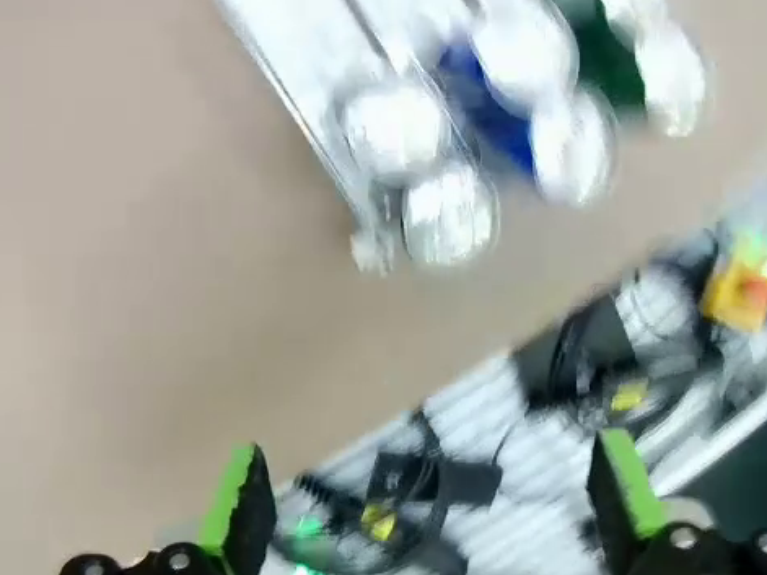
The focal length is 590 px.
**How broad is the can at (450, 210)? Answer in a sentence.**
A gripper closing on the can at (450, 210) needs an opening of about 0.054 metres.

**How far is the can at (450, 210) from where the picture was taken? Answer in a sentence.**
From the viewpoint of this photo, the can at (450, 210) is 0.298 metres away.

